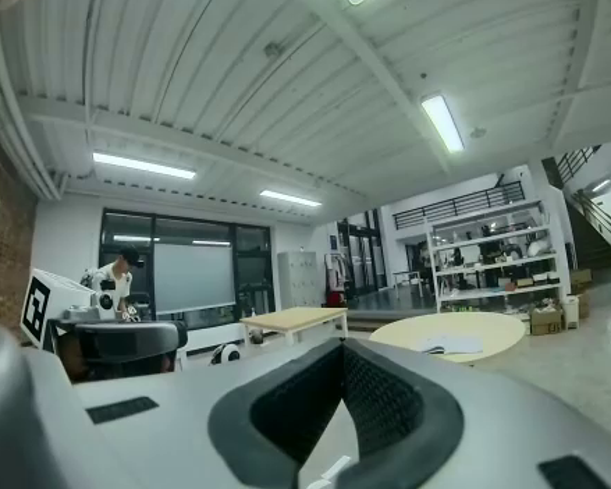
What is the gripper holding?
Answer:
Nothing visible
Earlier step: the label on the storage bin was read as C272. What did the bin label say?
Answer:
C272
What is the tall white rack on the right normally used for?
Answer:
Storing things on shelves
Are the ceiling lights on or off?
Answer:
On
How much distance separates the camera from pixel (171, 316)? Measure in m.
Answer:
3.73
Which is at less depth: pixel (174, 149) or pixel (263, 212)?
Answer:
pixel (174, 149)
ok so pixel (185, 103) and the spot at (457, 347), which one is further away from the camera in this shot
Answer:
pixel (185, 103)
